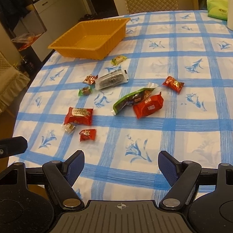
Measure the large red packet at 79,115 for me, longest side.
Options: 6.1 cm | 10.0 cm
6.1 cm
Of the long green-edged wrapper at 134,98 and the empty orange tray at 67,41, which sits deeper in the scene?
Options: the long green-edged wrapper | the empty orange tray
the empty orange tray
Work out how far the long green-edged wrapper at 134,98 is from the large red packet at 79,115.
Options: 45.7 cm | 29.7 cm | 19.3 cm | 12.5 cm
12.5 cm
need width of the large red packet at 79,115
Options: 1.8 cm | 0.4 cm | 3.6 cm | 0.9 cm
3.6 cm
